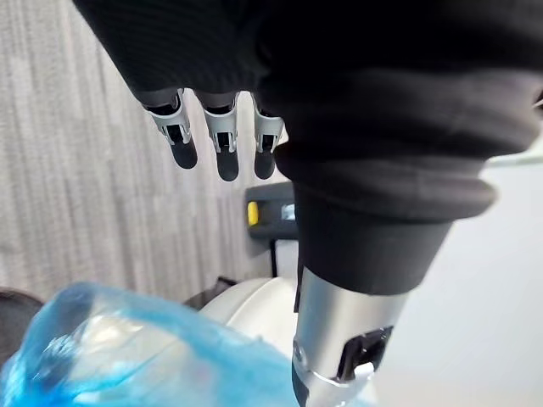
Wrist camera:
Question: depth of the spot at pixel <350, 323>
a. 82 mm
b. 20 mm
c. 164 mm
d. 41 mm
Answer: a

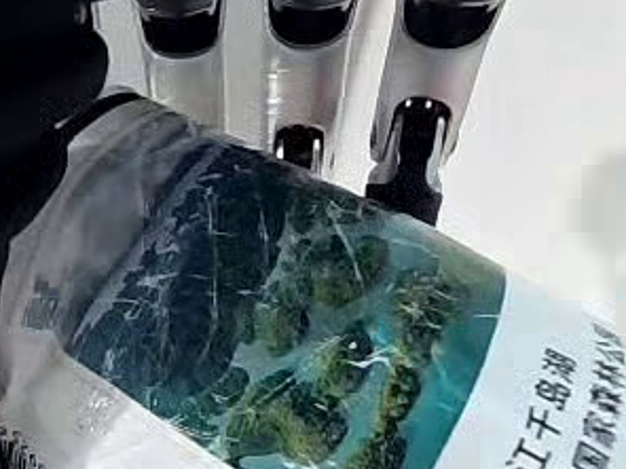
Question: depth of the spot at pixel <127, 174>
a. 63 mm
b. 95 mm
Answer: b

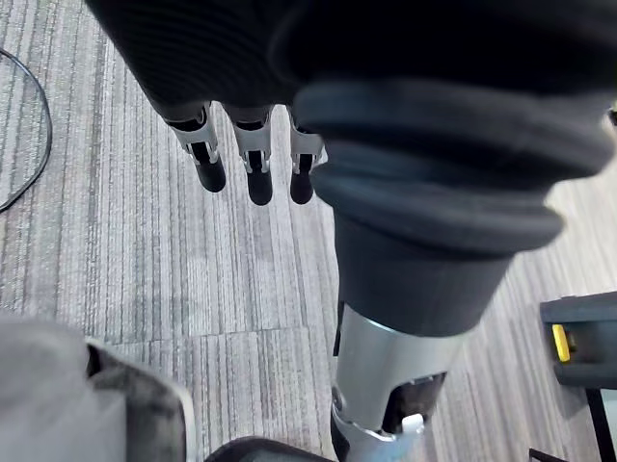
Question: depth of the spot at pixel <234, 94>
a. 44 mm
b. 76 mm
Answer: b

